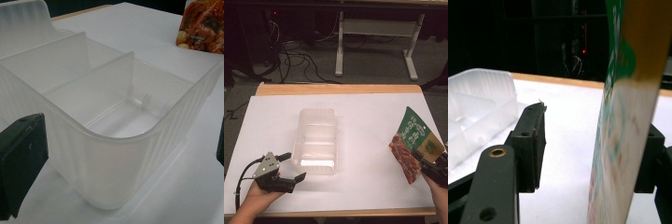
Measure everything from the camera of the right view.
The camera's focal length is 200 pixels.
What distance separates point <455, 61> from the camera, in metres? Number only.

1.378

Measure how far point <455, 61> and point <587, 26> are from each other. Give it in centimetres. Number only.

123.6

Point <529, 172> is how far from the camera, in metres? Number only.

0.078

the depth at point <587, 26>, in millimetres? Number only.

1963

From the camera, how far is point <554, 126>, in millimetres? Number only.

387

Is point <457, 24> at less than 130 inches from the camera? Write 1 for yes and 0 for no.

1

